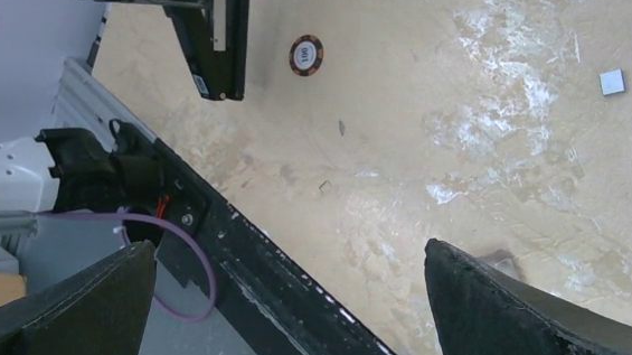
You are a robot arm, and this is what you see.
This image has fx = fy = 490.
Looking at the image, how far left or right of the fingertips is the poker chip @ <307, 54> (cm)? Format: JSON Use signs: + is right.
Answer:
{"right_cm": 1.8}
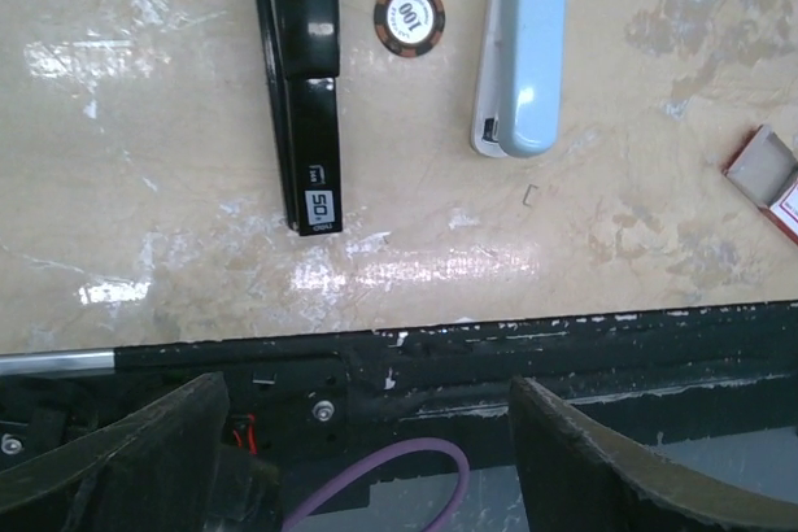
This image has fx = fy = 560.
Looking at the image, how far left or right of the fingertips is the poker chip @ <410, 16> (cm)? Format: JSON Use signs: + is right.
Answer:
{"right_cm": 1.6}
